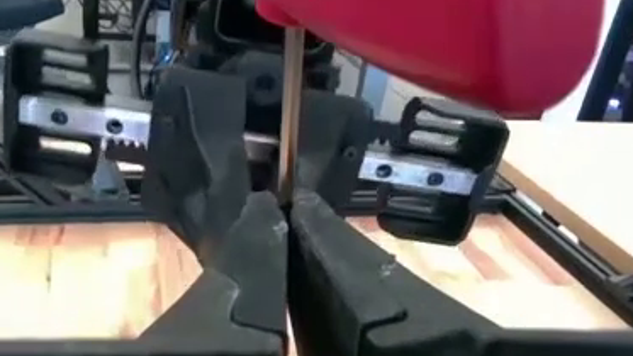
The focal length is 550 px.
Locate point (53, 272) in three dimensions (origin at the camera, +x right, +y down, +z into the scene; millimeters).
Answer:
(-229, 83, 459)

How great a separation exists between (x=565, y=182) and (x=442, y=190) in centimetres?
63.1

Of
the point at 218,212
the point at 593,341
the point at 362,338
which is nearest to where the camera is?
the point at 593,341

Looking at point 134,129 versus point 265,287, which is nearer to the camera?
point 265,287

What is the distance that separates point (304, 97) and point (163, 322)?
130 mm

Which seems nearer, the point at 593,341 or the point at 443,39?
the point at 593,341

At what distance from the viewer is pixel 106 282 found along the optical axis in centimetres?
46.0

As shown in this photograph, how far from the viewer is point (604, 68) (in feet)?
5.882

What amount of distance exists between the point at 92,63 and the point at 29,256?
36.0cm

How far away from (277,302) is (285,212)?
1.22 inches

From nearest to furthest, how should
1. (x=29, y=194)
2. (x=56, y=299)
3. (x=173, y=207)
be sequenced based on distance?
(x=173, y=207) → (x=56, y=299) → (x=29, y=194)

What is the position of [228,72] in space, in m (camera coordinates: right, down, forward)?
(-0.032, -0.038, 0.193)

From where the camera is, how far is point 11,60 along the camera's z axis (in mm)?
167

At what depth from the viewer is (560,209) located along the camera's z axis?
2.419 feet

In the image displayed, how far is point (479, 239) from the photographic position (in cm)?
62.7

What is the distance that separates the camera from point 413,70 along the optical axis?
74mm

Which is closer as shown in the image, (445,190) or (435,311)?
(435,311)

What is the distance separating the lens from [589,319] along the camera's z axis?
53.8 cm

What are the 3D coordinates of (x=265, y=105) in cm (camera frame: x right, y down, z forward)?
(-1.9, -2.6, 19.6)

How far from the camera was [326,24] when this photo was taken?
8.0 cm

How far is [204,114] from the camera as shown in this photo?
0.551 feet

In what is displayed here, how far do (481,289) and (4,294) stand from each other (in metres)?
0.423

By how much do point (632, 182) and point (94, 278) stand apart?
0.723 metres
